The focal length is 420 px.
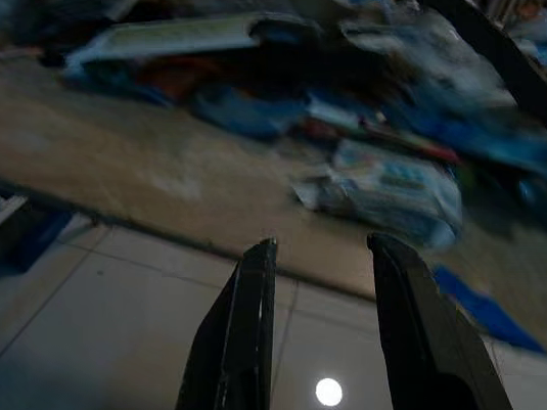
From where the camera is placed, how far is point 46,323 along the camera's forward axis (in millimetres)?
902

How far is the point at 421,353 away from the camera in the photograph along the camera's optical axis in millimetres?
70

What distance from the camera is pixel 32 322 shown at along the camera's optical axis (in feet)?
2.961

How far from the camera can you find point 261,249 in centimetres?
10.0

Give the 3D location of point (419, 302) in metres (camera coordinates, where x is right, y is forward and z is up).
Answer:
(0.028, 0.078, -0.018)

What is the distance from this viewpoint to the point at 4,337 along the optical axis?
88.8 centimetres

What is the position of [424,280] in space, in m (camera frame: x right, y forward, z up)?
(0.031, 0.084, -0.015)

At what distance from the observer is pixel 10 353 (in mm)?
875

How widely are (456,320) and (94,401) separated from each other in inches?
36.38

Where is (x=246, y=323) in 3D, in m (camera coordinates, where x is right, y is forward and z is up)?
(-0.005, 0.076, -0.021)

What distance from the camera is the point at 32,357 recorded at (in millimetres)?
872

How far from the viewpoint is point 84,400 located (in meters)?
0.838

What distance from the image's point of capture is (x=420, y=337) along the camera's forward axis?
0.234ft
